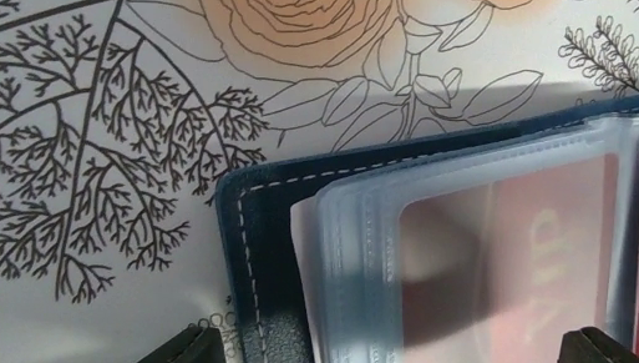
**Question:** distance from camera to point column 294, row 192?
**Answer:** 90 mm.

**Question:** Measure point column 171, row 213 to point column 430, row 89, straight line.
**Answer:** 51 mm.

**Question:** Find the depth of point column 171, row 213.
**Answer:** 93 mm.

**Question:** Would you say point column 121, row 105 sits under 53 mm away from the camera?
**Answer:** No.

